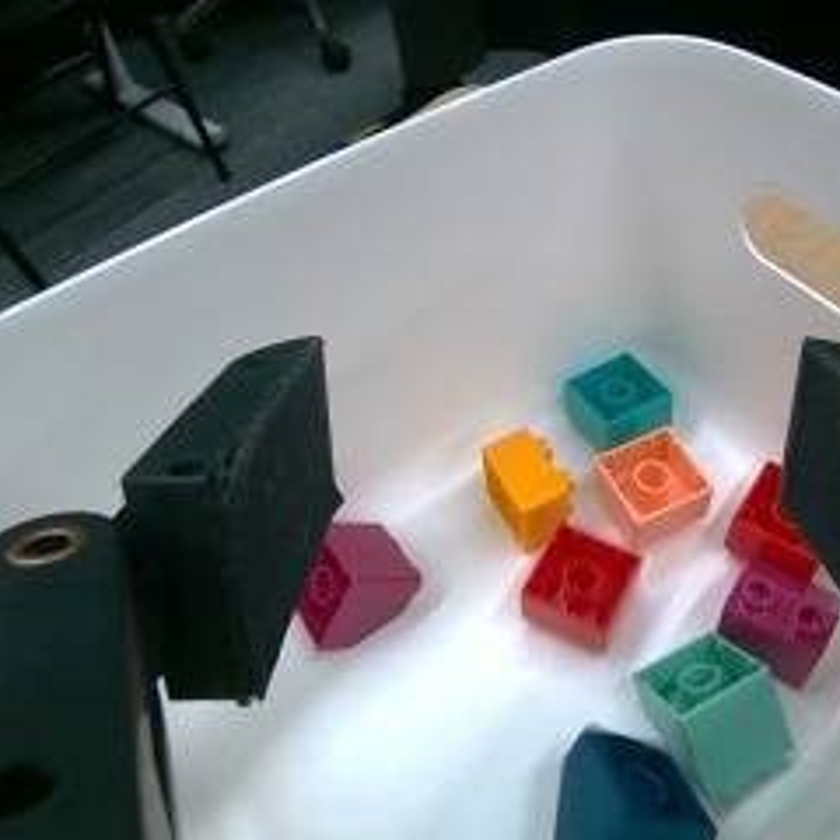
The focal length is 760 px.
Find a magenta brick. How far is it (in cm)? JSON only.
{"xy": [362, 586], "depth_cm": 24.7}
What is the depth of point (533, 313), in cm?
28.5
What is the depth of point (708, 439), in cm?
30.6
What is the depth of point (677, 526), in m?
0.28
